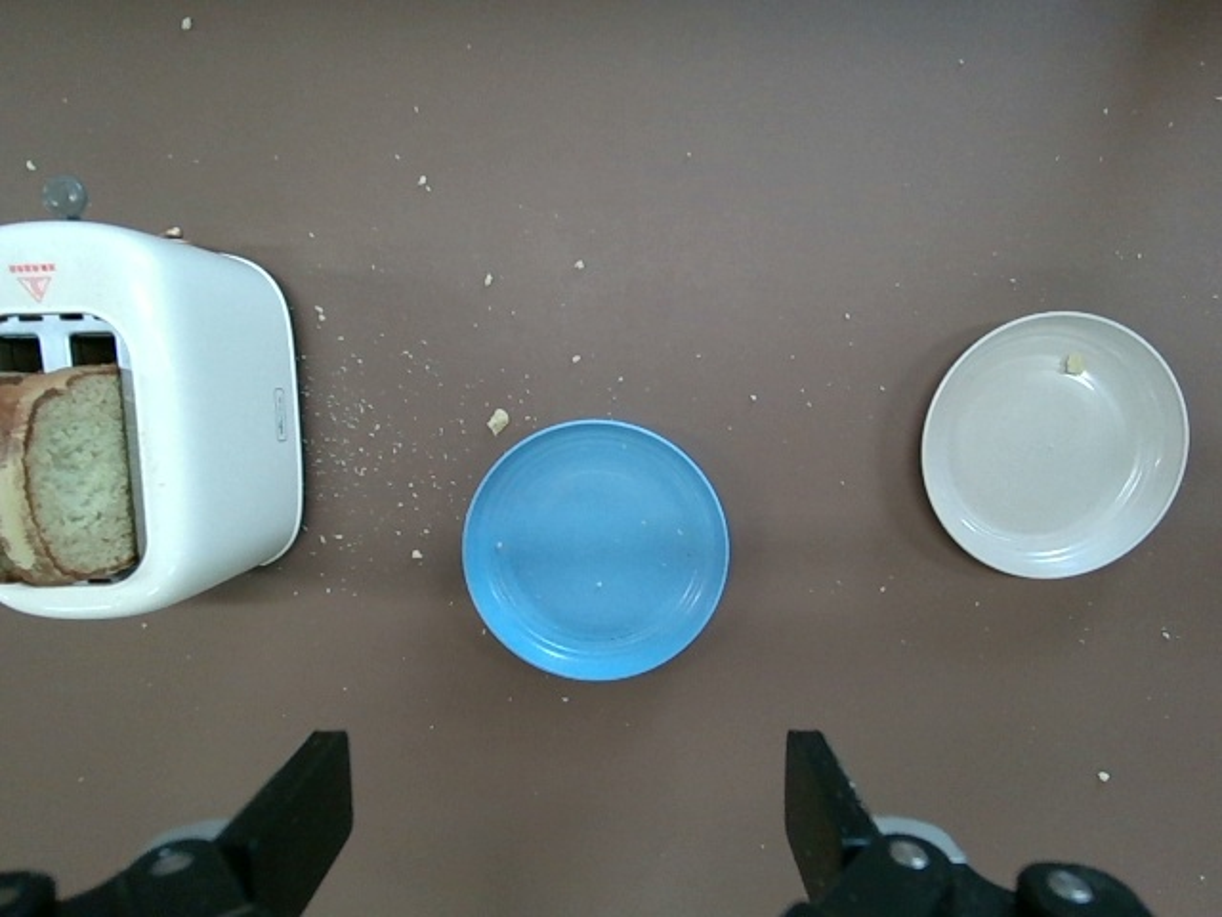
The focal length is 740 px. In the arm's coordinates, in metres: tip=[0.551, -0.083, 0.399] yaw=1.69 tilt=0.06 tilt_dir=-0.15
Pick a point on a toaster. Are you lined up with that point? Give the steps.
Toaster: at (193, 323)
Going straight down, the gripper lands at: (611, 474)
Gap right in the picture ~ -0.234 m
Gap up in the picture ~ 0.112 m
Picture right, in the arm's axes = (cos(yaw), sin(yaw)) = (cos(1.69), sin(1.69)) = (-0.119, 0.993)
Picture up, in the arm's axes = (-sin(yaw), cos(yaw)) = (-0.993, -0.119)
Move = gap right * picture right + gap up * picture up = -0.234 * (-0.119, 0.993) + 0.112 * (-0.993, -0.119) = (-0.083, -0.246) m
Goal = tip + move = (0.551, -0.083) + (-0.083, -0.246) = (0.468, -0.329) m
Length of the move = sqrt((-0.083)**2 + (-0.246)**2) = 0.260 m
Lined up (within 0.02 m)? 0.260 >= 0.02, so no
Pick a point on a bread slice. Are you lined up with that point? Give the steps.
Bread slice: at (65, 478)
Going straight down, the gripper lands at: (611, 474)
Gap right in the picture ~ -0.268 m
Gap up in the picture ~ 0.033 m
Picture right, in the arm's axes = (cos(yaw), sin(yaw)) = (cos(1.69), sin(1.69)) = (-0.119, 0.993)
Picture up, in the arm's axes = (-sin(yaw), cos(yaw)) = (-0.993, -0.119)
Move = gap right * picture right + gap up * picture up = -0.268 * (-0.119, 0.993) + 0.033 * (-0.993, -0.119) = (-0.001, -0.270) m
Goal = tip + move = (0.551, -0.083) + (-0.001, -0.270) = (0.550, -0.353) m
Length of the move = sqrt((-0.001)**2 + (-0.270)**2) = 0.270 m
Lined up (within 0.02 m)? 0.270 >= 0.02, so no
